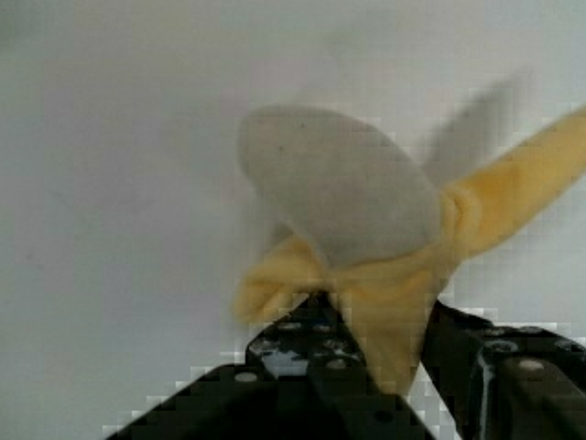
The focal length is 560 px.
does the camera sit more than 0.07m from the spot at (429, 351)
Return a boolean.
true

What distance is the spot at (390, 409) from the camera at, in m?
0.088

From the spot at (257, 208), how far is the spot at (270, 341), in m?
0.070

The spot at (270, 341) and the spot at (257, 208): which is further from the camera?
spot at (257, 208)

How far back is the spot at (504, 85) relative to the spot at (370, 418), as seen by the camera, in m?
0.111

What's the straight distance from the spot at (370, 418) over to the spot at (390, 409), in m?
0.004

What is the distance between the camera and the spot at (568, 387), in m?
0.107

